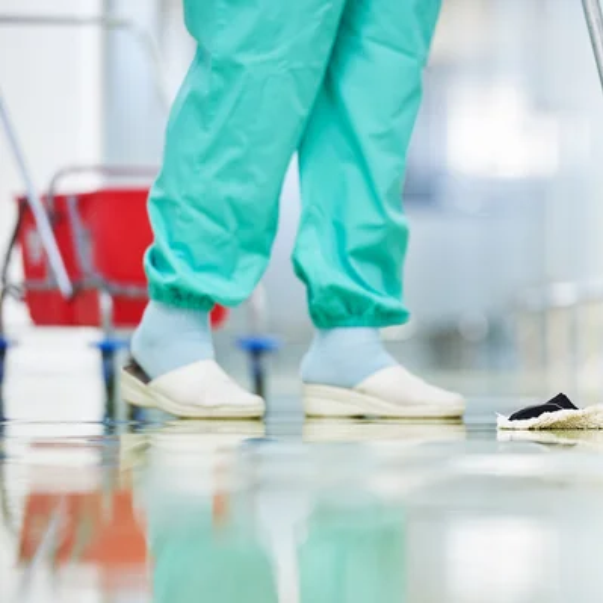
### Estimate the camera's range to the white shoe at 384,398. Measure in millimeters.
3063 millimeters

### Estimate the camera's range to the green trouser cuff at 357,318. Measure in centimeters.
308.8 centimeters

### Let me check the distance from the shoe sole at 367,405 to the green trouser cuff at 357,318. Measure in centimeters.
13.1 centimeters

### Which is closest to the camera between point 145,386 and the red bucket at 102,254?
point 145,386

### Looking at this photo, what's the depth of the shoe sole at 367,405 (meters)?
3.077 meters

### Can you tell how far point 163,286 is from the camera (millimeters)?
3046 millimeters

